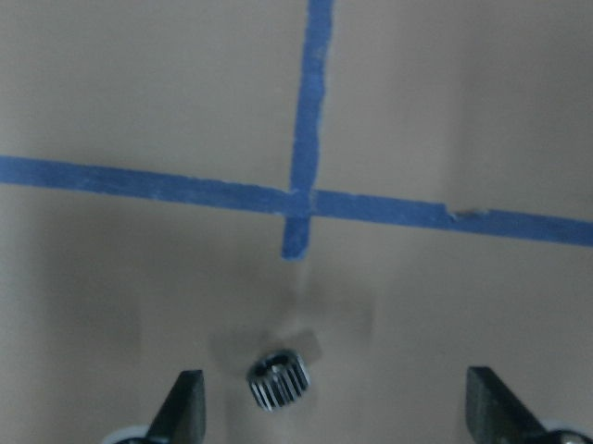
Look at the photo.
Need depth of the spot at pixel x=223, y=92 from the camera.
15.2 centimeters.
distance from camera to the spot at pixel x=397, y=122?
15.6 centimeters.
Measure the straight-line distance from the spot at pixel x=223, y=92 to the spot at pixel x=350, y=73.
4.5 centimeters.
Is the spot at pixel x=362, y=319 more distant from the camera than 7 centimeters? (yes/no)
Yes.
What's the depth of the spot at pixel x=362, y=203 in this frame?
16.1 centimeters.
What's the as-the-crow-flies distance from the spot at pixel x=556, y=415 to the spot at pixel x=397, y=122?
13.9 centimeters.
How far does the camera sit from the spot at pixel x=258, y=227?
16.1 centimeters.
